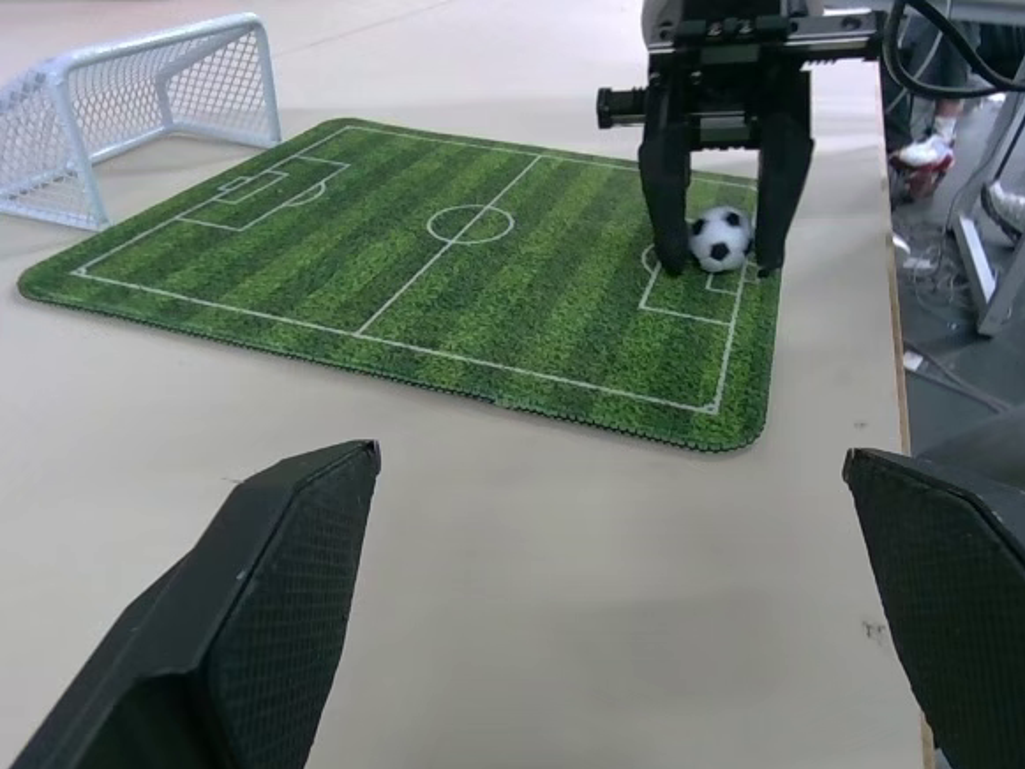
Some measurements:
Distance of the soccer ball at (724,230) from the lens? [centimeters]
24.3 centimeters.
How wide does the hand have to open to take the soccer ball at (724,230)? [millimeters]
23 millimeters.
